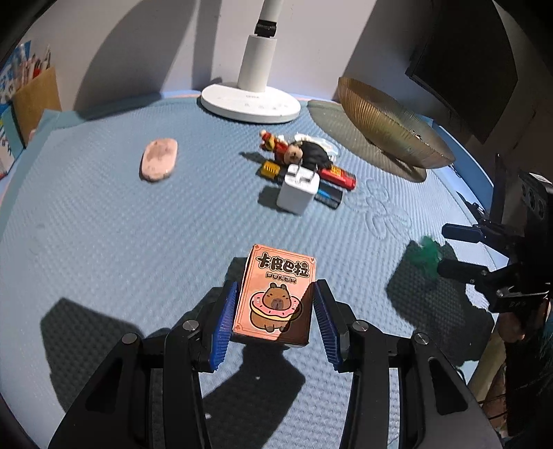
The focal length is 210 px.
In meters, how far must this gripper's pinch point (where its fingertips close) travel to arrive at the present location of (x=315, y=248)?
0.049

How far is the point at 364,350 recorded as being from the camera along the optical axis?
0.200ft

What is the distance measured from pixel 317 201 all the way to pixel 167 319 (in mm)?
157

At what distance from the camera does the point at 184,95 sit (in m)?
0.271

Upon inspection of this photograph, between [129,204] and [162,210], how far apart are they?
3.1 cm

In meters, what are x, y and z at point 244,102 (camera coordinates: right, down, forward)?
(-0.041, -0.179, 0.255)

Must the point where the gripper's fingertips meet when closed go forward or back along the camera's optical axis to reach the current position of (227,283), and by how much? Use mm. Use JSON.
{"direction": "back", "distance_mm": 21}

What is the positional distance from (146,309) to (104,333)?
35 mm

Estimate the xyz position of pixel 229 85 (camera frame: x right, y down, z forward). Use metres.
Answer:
(-0.075, -0.247, 0.294)

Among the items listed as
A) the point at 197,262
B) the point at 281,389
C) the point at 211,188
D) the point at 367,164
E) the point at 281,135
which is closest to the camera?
the point at 281,389

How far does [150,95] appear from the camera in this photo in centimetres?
27.1

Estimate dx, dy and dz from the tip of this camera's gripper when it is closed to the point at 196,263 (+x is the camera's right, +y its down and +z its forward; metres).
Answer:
(-0.050, -0.013, 0.002)

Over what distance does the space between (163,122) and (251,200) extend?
0.165m

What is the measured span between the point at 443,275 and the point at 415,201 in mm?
139

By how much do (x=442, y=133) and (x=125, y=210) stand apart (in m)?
0.846

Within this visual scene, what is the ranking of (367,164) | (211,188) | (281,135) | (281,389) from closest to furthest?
1. (281,389)
2. (211,188)
3. (281,135)
4. (367,164)

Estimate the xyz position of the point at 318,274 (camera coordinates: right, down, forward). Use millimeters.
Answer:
(33, 32, 150)

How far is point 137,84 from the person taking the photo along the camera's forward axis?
0.825ft

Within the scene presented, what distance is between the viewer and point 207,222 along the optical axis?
0.152 meters

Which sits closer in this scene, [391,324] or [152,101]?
[391,324]

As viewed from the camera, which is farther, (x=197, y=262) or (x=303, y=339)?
(x=197, y=262)

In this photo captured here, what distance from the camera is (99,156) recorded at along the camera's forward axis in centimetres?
15.8

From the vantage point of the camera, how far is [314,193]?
6.11 inches

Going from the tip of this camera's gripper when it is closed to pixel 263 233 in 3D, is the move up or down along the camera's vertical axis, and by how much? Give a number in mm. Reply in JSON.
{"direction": "up", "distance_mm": 33}

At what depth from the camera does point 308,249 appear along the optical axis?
160 millimetres

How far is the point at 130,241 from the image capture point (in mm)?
126

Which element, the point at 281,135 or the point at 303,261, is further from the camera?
the point at 281,135
